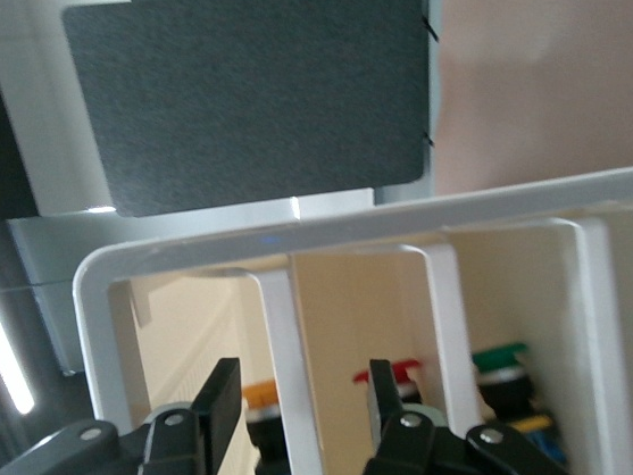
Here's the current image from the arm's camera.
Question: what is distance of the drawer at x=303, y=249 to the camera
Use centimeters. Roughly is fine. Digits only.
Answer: 16

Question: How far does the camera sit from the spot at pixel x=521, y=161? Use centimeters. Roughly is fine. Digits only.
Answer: 39

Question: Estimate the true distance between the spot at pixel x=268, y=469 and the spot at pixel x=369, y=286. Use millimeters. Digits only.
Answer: 105

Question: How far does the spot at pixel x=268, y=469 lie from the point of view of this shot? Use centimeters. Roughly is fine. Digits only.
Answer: 22

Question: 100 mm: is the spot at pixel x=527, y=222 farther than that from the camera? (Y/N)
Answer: Y

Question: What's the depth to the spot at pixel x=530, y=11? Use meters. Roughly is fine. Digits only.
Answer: 0.35

